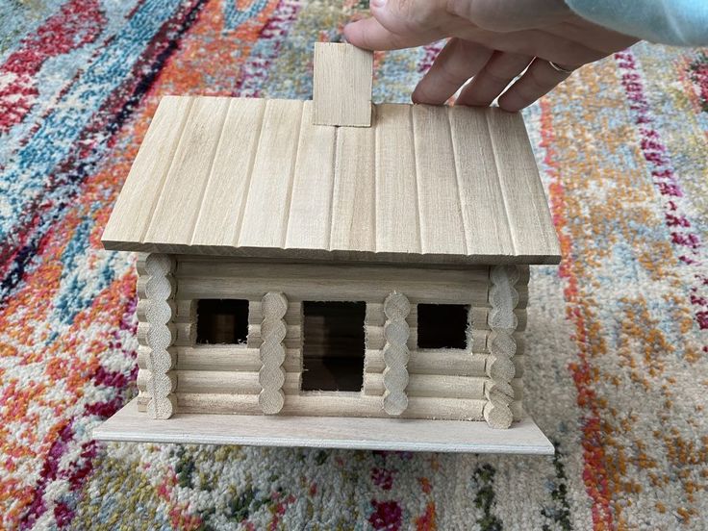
The distance from the camera to the horizontal wooden log seen at column 329, row 289 is 41.7cm.
Measured from the camera, the closer of the spot at pixel column 50, row 336 and the balsa wood base is the balsa wood base.
Looking at the spot at pixel column 702, row 334 and the spot at pixel column 451, row 397, what sits nearer the lens is the spot at pixel column 451, row 397.
The Euclidean distance from the wooden toy house seen at column 331, row 264 to the balsa wood base seen at column 324, row 434 measures 7.1cm.
The picture puts the spot at pixel column 703, row 214 at a depth of 61.3cm.
Measured from the camera, the wooden toy house is 41.6cm away.
